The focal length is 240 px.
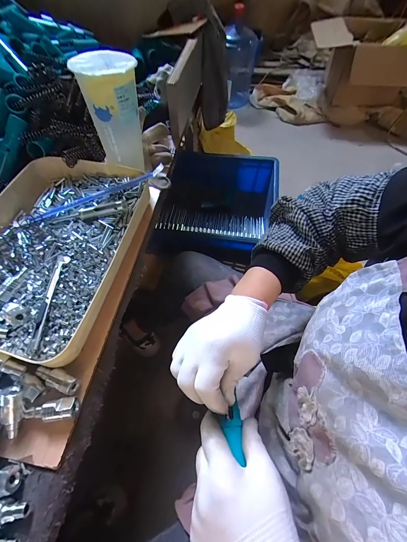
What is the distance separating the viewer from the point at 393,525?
0.15m

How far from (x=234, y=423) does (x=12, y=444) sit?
9.33 inches

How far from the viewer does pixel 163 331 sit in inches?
33.49

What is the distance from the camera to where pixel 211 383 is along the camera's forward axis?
0.24 metres

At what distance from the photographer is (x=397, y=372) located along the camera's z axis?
0.557ft

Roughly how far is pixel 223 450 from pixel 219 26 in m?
0.92

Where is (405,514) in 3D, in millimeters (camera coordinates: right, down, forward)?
(126, 151, 152)

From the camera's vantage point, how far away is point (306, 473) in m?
0.21

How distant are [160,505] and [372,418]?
68.5 cm

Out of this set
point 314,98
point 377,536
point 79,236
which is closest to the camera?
point 377,536

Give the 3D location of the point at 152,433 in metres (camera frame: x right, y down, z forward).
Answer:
(-0.150, 0.480, 0.720)

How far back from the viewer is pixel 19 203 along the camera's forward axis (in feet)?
1.37

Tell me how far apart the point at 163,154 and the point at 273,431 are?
0.50 metres

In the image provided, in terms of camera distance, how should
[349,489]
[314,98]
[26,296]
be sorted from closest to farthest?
[349,489]
[26,296]
[314,98]

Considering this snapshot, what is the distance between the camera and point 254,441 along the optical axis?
0.820ft

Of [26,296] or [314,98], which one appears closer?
[26,296]

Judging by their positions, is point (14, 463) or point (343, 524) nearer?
point (343, 524)

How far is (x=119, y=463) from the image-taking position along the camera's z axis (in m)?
0.66

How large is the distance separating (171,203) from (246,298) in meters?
0.62

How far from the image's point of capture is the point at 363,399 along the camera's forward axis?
196 mm

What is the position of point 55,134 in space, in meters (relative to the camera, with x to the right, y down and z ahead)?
(-0.257, -0.238, 0.427)

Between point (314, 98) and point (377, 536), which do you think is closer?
point (377, 536)

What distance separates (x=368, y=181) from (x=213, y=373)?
0.28 meters
